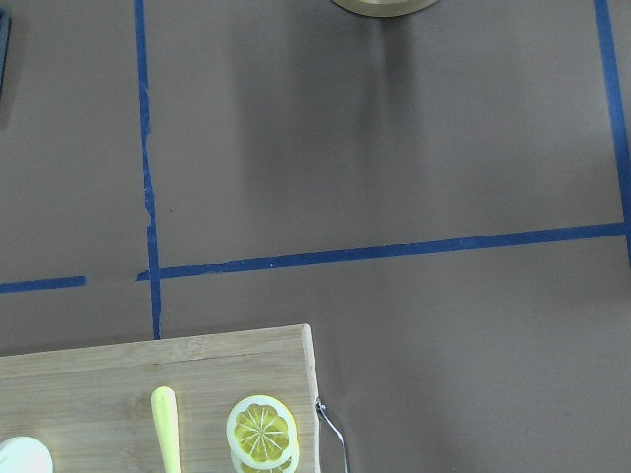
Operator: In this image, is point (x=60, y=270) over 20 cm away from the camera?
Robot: yes
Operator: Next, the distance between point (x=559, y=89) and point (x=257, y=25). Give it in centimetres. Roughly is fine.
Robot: 26 cm
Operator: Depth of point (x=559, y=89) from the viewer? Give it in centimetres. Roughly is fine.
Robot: 36 cm
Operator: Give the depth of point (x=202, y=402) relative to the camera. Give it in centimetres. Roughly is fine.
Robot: 39 cm
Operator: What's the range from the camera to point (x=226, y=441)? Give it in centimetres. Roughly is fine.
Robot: 38 cm
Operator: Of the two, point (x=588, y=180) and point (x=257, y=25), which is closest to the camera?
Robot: point (x=588, y=180)
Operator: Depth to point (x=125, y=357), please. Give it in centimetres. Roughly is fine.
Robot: 41 cm
